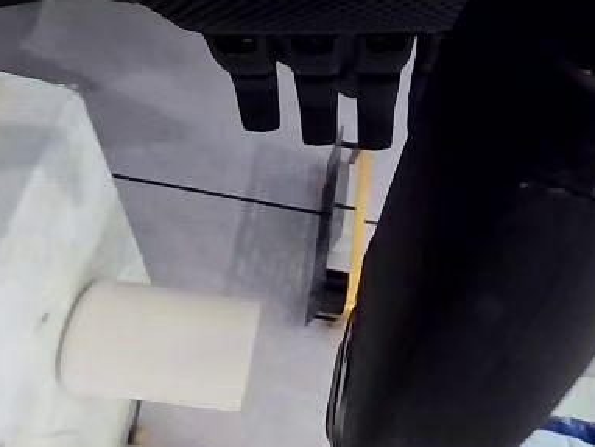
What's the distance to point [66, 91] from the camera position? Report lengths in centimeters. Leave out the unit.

25.4

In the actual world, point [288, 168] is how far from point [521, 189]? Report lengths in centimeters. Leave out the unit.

77.3

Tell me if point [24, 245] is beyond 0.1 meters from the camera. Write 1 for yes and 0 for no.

1

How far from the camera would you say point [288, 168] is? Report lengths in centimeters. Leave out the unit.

81.2

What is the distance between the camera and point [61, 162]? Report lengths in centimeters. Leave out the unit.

25.1

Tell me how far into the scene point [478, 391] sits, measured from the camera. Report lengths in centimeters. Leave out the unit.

6.3

